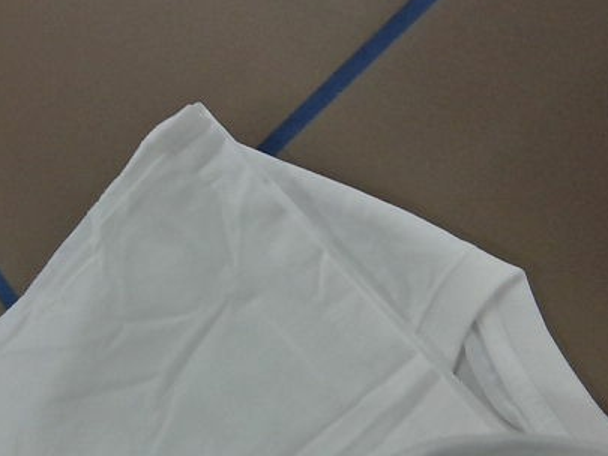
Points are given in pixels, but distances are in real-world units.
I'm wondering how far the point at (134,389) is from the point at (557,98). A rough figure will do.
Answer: around 25 cm
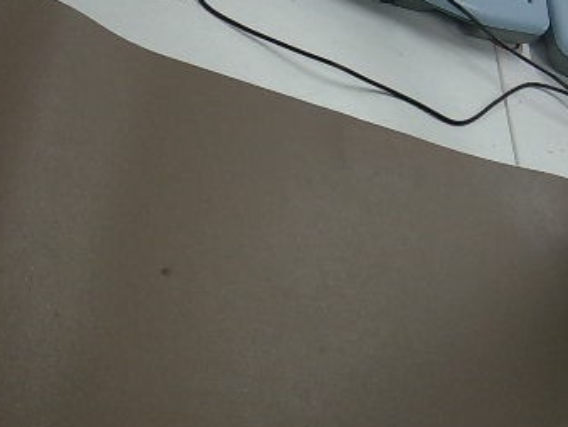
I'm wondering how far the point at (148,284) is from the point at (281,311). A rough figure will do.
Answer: around 6 cm
